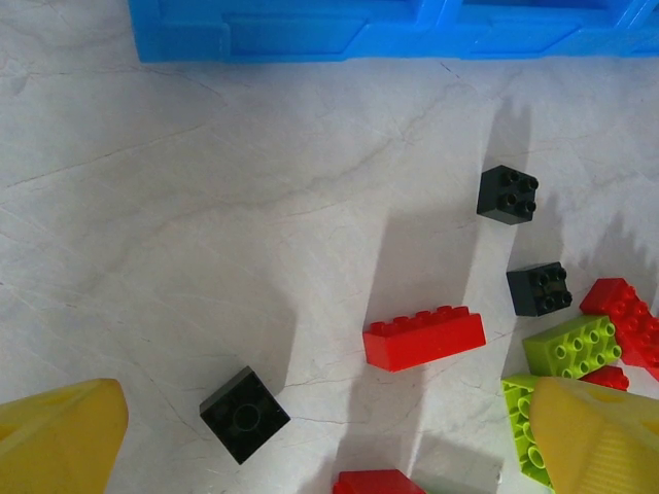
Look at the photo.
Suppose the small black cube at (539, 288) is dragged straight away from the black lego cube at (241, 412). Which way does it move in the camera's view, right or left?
right
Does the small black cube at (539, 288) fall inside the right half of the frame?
yes
